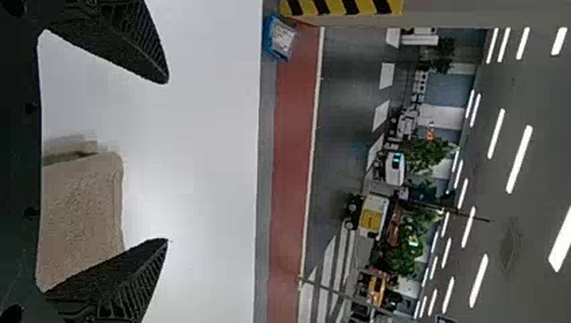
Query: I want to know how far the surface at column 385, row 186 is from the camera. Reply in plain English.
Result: The camera is separated from the surface at column 385, row 186 by 664.1 cm.
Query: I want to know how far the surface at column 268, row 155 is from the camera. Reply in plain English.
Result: The camera is separated from the surface at column 268, row 155 by 233.9 cm.
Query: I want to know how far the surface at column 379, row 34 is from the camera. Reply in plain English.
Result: The camera is separated from the surface at column 379, row 34 by 521.2 cm.
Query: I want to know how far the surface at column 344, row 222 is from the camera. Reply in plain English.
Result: The camera is separated from the surface at column 344, row 222 by 547.3 cm.
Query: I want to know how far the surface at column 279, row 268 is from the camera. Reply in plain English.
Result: The camera is separated from the surface at column 279, row 268 by 305.8 cm.
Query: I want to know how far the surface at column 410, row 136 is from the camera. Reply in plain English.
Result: The camera is separated from the surface at column 410, row 136 by 915.6 cm.
